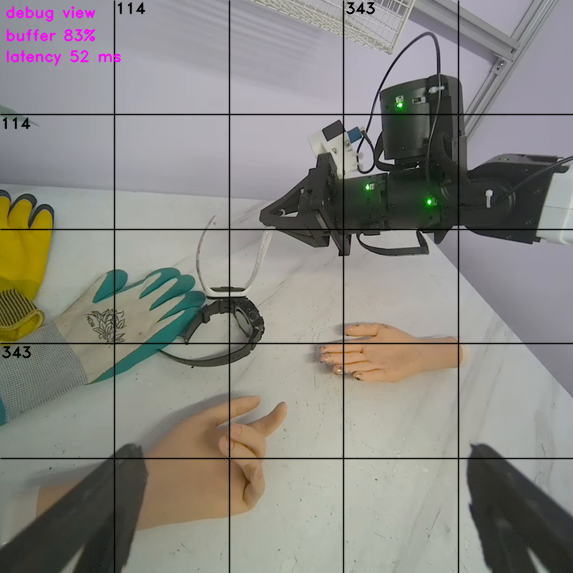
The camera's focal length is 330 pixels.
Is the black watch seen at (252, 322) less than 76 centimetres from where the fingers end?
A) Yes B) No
A

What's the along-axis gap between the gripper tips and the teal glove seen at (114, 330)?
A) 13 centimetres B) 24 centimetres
B

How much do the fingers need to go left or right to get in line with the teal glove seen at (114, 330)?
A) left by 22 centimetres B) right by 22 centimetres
A

